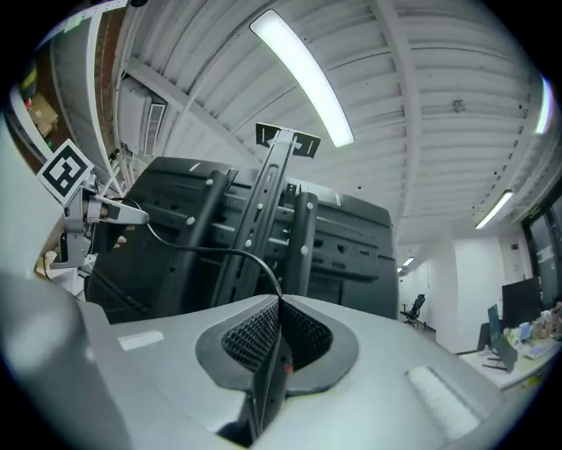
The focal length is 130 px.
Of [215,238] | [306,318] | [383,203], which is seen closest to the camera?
[306,318]

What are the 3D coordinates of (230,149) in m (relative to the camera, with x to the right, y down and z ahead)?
(-0.673, -1.007, 1.535)

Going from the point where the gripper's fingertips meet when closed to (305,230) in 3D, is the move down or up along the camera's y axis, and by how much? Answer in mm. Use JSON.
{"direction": "up", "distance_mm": 46}

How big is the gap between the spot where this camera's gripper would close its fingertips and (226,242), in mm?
182

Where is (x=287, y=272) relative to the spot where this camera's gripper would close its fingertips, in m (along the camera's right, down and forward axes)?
(0.016, 0.023, 0.108)

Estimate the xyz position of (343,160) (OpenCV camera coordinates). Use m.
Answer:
(0.818, -0.878, 1.559)

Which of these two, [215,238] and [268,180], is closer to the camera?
[215,238]

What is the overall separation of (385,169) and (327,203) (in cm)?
177.2

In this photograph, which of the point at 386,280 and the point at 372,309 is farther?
the point at 386,280

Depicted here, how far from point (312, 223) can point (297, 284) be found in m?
0.111

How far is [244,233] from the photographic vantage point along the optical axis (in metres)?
0.262

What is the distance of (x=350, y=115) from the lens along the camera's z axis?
102.6 centimetres

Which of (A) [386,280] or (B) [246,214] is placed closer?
(B) [246,214]

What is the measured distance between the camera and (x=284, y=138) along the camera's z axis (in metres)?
0.395

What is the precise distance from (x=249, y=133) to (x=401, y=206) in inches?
111.89

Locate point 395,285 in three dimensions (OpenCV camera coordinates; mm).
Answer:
(379, 195, 342)

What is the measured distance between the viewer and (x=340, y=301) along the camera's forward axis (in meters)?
0.295

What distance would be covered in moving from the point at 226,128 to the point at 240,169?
1.518 m

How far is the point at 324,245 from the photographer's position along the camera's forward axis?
28.4 cm

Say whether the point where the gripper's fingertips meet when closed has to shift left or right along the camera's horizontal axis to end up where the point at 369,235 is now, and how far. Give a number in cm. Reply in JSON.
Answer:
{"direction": "right", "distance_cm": 24.1}

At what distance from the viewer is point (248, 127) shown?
4.530ft

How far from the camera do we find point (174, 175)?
400 mm

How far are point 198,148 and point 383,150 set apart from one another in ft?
8.760

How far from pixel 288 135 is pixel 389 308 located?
2.128 ft

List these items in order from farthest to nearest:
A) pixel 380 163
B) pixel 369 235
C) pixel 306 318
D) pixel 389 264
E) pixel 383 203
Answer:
1. pixel 383 203
2. pixel 380 163
3. pixel 389 264
4. pixel 369 235
5. pixel 306 318

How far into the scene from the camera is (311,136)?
0.431 meters

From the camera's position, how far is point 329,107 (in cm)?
77.6
